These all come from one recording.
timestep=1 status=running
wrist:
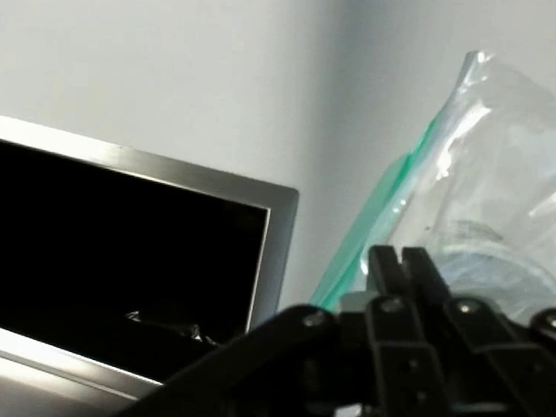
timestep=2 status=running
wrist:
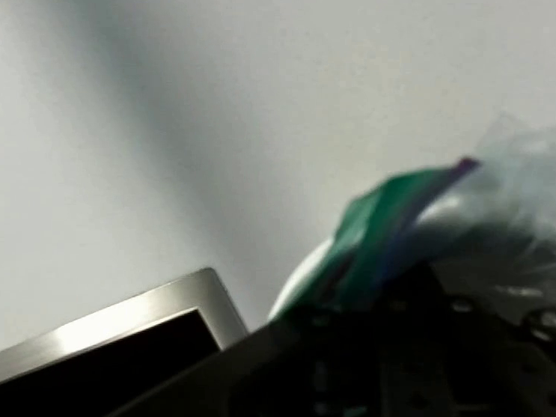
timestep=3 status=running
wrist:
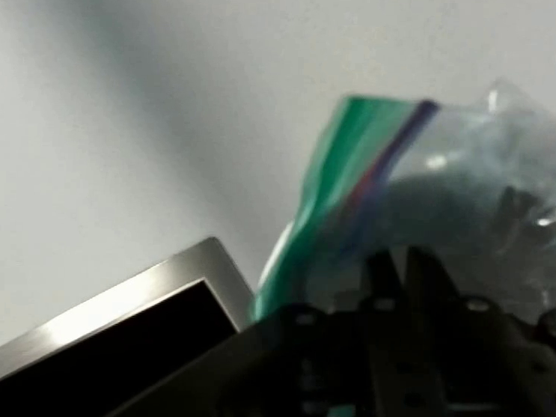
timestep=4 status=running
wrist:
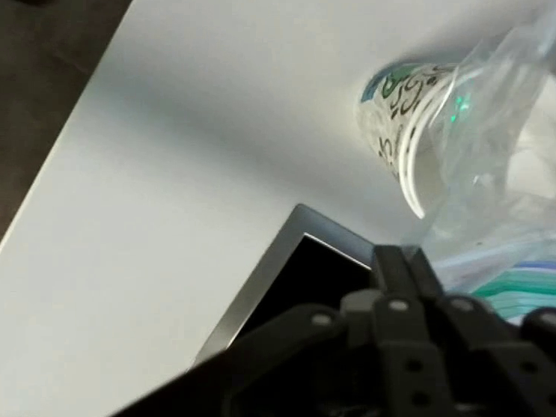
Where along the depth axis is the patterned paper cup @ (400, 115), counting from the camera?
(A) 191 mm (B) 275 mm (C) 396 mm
(B) 275 mm
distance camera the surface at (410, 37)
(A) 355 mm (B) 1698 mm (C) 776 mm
(A) 355 mm
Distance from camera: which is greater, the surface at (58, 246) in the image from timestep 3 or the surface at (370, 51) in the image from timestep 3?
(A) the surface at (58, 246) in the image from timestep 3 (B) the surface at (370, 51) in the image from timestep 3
(A) the surface at (58, 246) in the image from timestep 3
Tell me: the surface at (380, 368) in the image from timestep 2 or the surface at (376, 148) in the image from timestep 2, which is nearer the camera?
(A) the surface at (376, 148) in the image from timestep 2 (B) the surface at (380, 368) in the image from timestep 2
(B) the surface at (380, 368) in the image from timestep 2
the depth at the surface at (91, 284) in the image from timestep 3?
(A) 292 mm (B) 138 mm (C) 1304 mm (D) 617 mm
(A) 292 mm
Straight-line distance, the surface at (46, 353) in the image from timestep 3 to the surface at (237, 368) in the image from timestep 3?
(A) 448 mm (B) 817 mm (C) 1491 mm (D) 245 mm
(D) 245 mm
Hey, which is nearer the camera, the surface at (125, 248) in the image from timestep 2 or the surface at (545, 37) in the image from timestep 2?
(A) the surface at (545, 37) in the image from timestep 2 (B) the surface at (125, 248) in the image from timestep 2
(A) the surface at (545, 37) in the image from timestep 2
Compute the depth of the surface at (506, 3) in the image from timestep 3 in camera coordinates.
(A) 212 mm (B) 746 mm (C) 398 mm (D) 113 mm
(A) 212 mm
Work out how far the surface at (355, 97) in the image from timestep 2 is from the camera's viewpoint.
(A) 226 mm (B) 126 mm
(A) 226 mm
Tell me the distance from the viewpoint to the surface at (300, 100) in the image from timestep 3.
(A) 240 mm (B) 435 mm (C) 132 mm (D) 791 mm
(A) 240 mm
